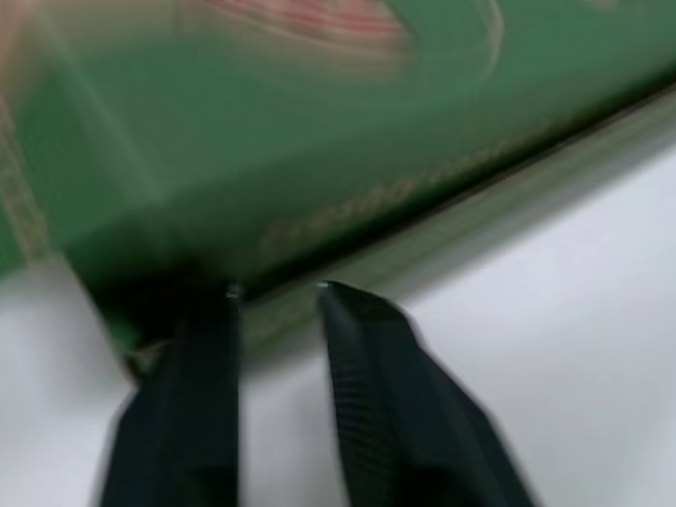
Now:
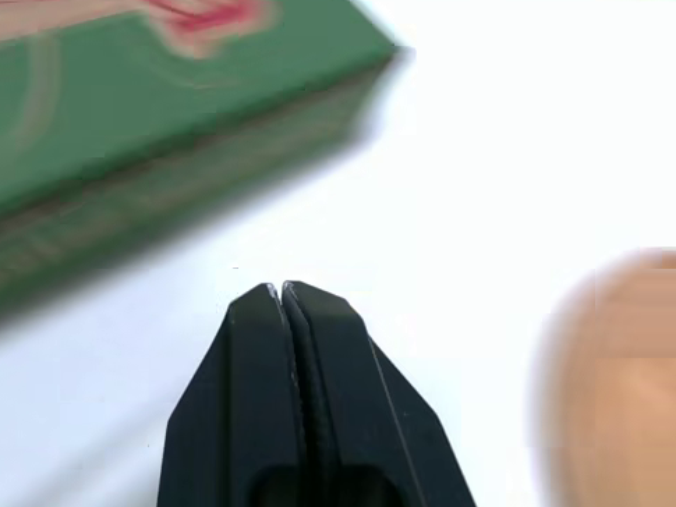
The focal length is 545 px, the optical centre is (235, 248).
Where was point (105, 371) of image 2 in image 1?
[476, 336]
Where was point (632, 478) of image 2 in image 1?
out of view
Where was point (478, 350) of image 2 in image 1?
out of view
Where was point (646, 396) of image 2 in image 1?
out of view
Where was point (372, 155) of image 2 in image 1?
out of view
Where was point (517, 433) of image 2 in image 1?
out of view
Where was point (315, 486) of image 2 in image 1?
on the gripper
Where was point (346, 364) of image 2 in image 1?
on the gripper
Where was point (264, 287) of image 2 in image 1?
on the gripper
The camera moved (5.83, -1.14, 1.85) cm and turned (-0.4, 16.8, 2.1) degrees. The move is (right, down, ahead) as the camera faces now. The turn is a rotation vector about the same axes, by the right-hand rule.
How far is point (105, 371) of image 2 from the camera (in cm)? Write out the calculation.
Same point in image 1: (476, 336)
Lens distortion: small
With the camera's turn undone = (476, 336) rotated by (0.4, -16.8, -2.1) degrees = (305, 320)
Parallax in x = 305 − 105 = 200 px
Pixels from centre = 305 − 235 = 70 px
Depth = (focal length × move right − pixels from centre × move ahead) / parallax = (545 × 5.83 − 70 × 1.85) / 200 = (3177.35 − 129.5) / 200 = 3047.85 / 200 = 15.2 cm
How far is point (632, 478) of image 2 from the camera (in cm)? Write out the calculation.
Same point in image 1: out of view, so can't triangulate
Estimated depth ≈ 16.7 cm
